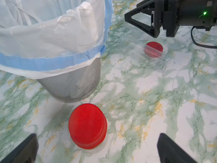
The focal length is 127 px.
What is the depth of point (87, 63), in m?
0.270
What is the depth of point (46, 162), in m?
0.310
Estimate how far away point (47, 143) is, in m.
0.333
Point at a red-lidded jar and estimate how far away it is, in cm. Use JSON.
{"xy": [87, 125], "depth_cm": 22.8}
